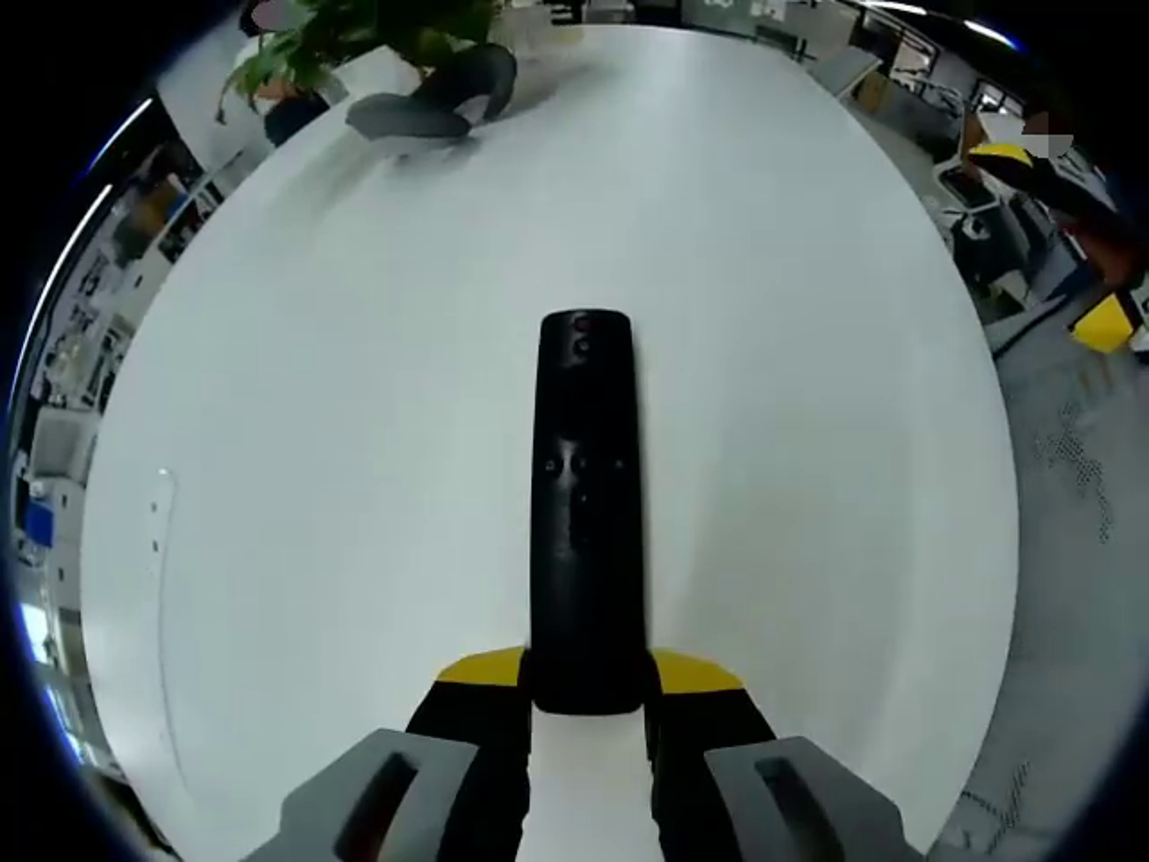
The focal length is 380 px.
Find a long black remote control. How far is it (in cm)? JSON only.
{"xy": [587, 659], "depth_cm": 10.2}
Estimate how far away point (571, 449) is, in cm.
12.0
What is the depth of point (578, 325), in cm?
13.1
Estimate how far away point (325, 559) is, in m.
0.135
